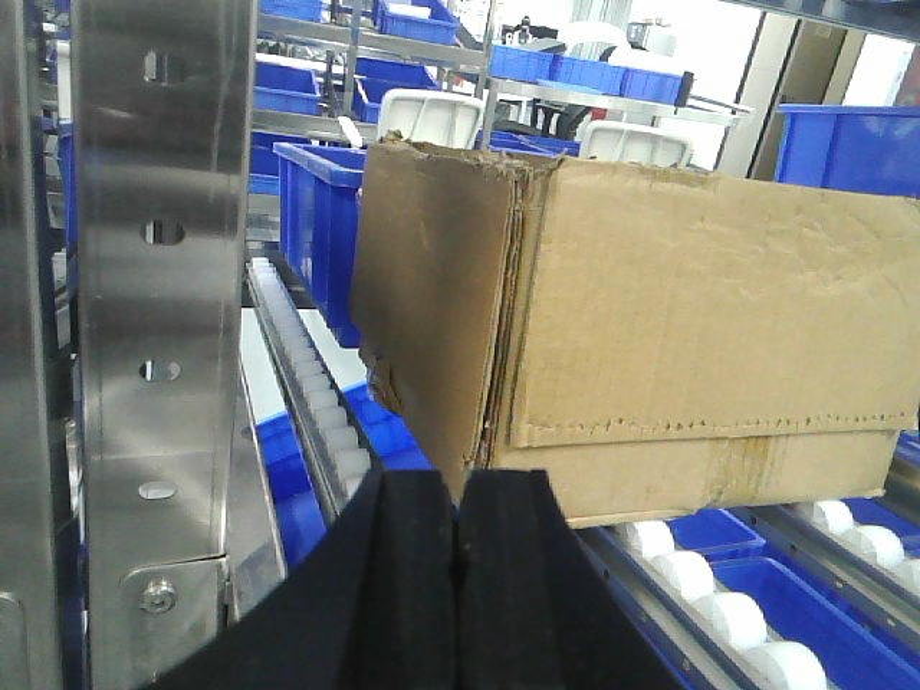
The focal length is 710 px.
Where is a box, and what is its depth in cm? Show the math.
Pixel: (682, 341)
Edge pixels: (617, 520), (654, 169)
Apparent span = √((654 − 617)² + (520 − 169)²) = 353 px
Actual span ≈ 19.6 cm
Distance from the camera = focal length × actual span / apparent span = 710 × 19.6 / 353 = 39.4 cm
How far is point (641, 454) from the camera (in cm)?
39.5
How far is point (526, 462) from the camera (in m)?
0.370
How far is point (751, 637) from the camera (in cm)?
33.8
